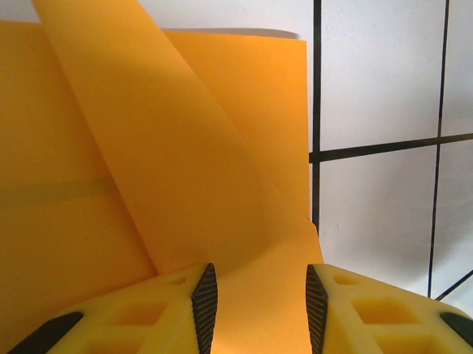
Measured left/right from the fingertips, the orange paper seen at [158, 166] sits 2.5 cm left.
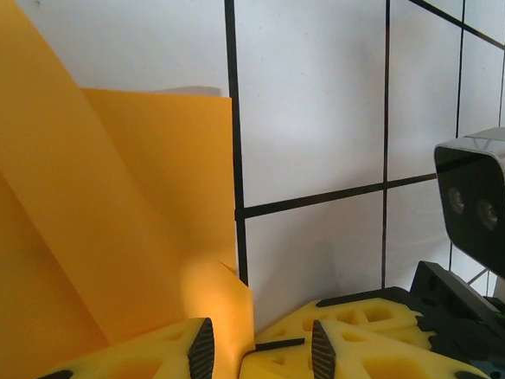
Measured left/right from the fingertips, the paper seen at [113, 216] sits 4.0 cm left.
